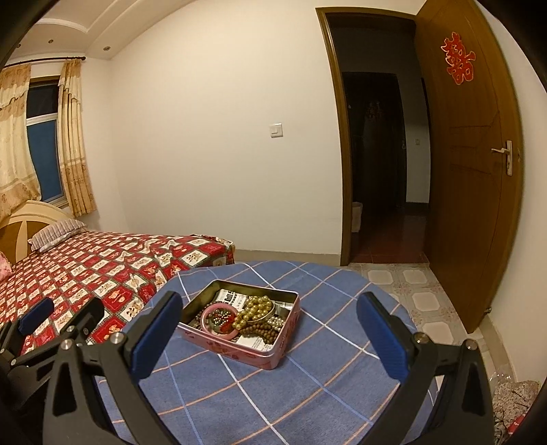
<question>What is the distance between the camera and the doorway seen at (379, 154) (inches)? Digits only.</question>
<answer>97.3</answer>
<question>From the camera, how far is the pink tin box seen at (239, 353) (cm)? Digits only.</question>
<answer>27.7</answer>
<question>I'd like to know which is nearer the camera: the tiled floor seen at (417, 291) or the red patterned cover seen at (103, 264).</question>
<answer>red patterned cover</answer>
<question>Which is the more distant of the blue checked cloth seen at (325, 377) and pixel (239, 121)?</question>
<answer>pixel (239, 121)</answer>
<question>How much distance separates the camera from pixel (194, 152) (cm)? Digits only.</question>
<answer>157.0</answer>
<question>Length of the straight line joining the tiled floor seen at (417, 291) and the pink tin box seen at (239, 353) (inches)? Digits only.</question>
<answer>54.1</answer>
